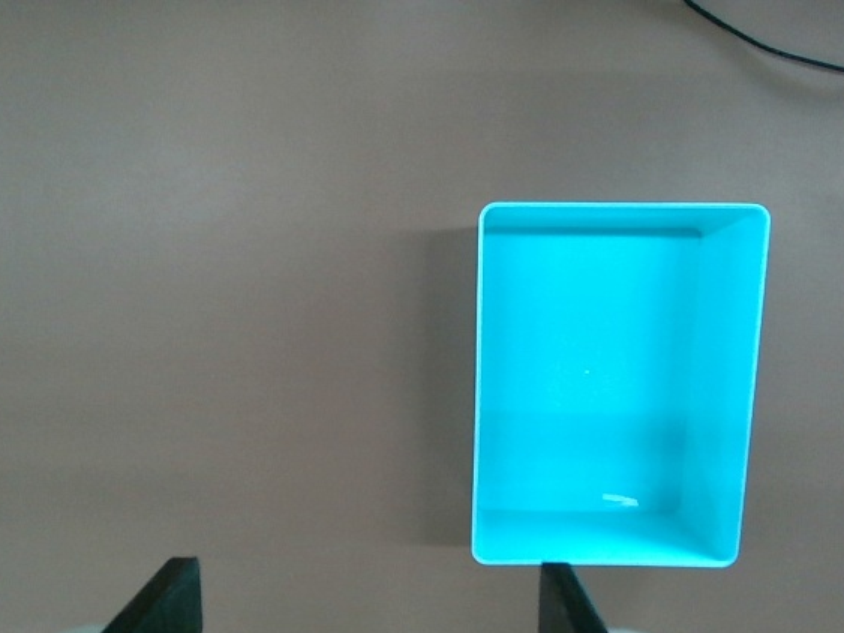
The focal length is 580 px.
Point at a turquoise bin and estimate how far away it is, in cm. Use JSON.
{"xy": [618, 308], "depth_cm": 58.8}
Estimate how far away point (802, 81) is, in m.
0.553
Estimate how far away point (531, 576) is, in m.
0.628
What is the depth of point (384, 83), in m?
0.562
